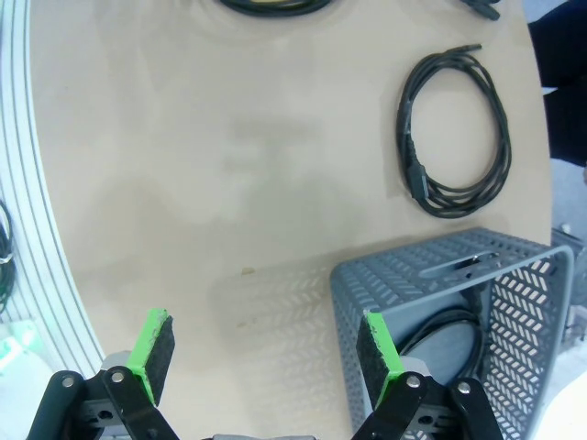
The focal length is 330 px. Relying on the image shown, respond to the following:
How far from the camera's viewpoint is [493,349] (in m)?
0.33

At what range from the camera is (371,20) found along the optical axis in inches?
10.84

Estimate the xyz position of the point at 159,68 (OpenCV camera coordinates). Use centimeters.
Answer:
(-10.8, -13.8, 24.7)

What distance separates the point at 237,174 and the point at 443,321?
0.26 metres

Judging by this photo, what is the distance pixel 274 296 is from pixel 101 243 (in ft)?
0.57

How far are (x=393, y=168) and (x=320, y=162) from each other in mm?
69

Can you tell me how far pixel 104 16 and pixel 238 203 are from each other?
22.1 centimetres

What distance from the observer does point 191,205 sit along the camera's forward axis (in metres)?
0.28

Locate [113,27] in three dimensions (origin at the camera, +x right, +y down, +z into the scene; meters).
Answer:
(-0.154, -0.180, 0.230)

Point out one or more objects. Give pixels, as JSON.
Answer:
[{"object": "coiled cable", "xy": [455, 138]}]

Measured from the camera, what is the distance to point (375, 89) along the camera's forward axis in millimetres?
290

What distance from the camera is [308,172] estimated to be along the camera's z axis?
0.31 m

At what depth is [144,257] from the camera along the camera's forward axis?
0.937 feet

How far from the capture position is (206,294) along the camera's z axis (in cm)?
30.6

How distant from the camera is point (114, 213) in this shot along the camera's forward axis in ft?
0.90
